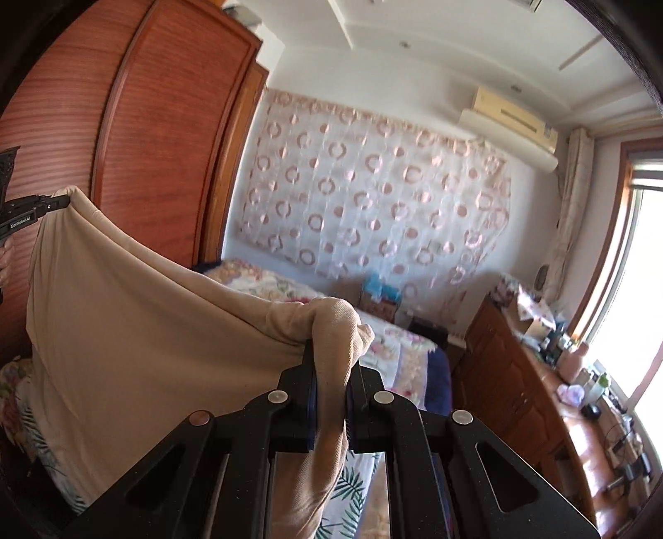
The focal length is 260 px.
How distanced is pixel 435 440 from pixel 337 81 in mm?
2394

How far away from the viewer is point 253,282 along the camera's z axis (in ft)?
4.56

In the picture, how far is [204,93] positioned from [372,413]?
1.33 m

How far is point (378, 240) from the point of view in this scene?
201.9cm

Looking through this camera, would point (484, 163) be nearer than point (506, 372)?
No

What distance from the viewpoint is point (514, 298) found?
56.21 inches

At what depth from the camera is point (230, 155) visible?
6.274 feet

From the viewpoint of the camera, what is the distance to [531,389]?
0.90 metres

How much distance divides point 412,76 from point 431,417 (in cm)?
236.0

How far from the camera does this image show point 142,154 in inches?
28.51

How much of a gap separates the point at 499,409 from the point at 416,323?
100.6 cm

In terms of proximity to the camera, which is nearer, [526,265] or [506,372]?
[506,372]

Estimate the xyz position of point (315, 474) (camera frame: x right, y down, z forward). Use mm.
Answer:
(-5, 79, 84)

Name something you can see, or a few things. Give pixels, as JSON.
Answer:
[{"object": "cluttered wooden dresser", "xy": [539, 382]}, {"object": "garment", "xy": [137, 332]}]

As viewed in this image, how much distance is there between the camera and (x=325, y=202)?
6.636 feet

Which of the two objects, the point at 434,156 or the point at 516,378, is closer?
the point at 516,378

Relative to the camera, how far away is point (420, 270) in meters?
1.98

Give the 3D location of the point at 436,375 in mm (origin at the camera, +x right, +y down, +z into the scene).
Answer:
(542, 466, 1152)
